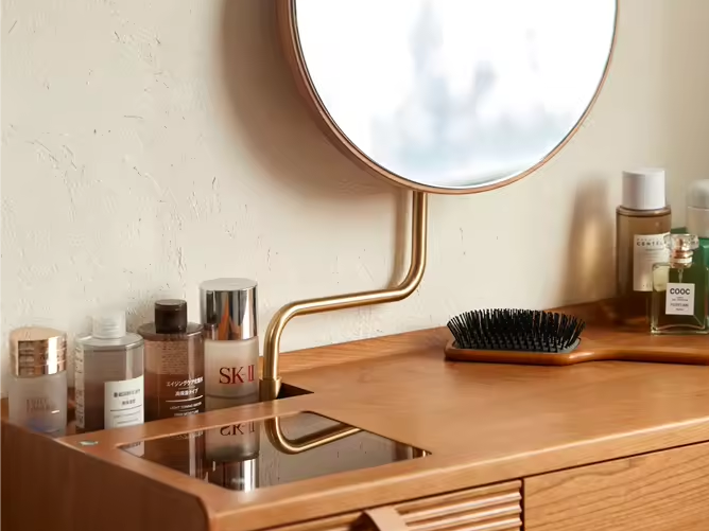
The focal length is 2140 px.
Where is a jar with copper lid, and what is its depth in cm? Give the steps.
Position in the image: (38, 379)
Edges: (35, 328), (41, 432)
Span in pixels = sqrt((41 - 35)^2 + (432 - 328)^2) = 104 px
True span ≈ 9.2 cm
Depth = focal length * true span / span in pixels = 2140 * 9.2 / 104 = 189.3 cm
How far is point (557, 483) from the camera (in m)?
1.799
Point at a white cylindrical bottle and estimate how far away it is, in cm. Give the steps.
Position in the image: (230, 338)
Edges: (227, 278), (234, 397)
Span in pixels = sqrt((234 - 227)^2 + (397 - 278)^2) = 119 px
True span ≈ 11.0 cm
Depth = focal length * true span / span in pixels = 2140 * 11.0 / 119 = 197.8 cm
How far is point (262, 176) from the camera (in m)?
2.045
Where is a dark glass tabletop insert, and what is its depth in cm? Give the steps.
Position in the image: (270, 461)
Edges: (125, 450), (427, 453)
Span in pixels = sqrt((427 - 125)^2 + (453 - 450)^2) = 302 px
True span ≈ 25.2 cm
Depth = focal length * true span / span in pixels = 2140 * 25.2 / 302 = 178.6 cm
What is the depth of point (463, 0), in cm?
209.7
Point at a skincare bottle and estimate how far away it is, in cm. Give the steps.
Position in the image: (640, 239)
Edges: (632, 321), (647, 169)
Span in pixels = sqrt((647 - 632)^2 + (321 - 169)^2) = 153 px
True span ≈ 15.9 cm
Depth = focal length * true span / span in pixels = 2140 * 15.9 / 153 = 222.4 cm
